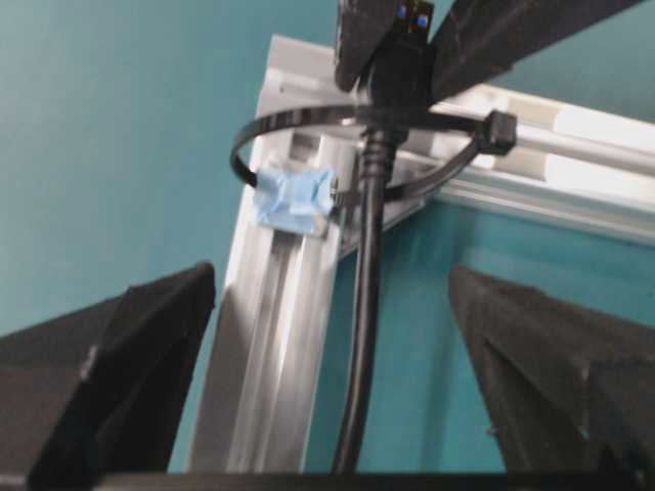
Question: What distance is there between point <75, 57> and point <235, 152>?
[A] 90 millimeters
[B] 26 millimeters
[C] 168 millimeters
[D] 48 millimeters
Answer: [A]

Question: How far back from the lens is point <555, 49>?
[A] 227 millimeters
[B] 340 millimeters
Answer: [A]

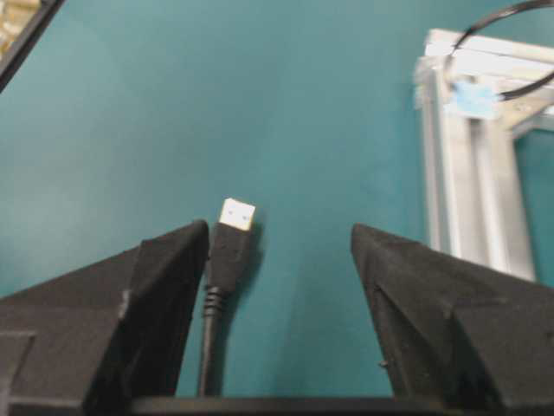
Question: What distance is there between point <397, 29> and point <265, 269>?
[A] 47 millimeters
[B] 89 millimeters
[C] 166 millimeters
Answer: [C]

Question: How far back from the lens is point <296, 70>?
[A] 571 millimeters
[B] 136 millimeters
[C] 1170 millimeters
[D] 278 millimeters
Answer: [D]

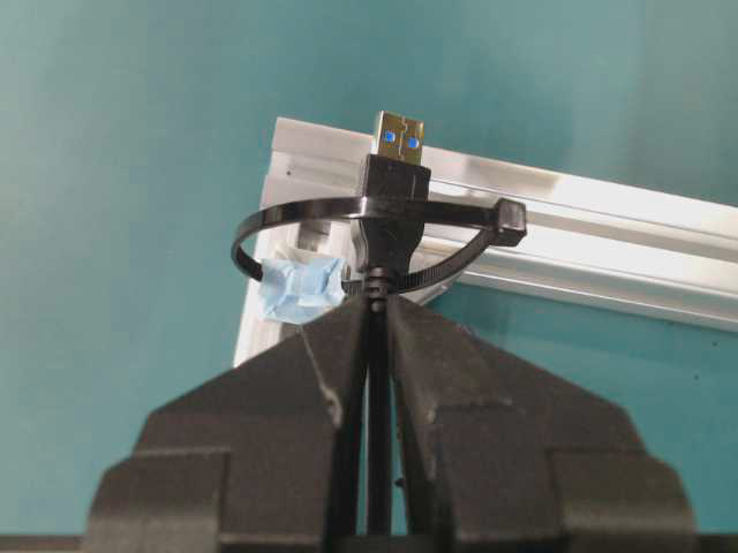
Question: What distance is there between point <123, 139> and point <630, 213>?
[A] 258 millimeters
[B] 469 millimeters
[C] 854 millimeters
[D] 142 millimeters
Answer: [D]

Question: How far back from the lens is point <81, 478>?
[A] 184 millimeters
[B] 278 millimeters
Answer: [A]

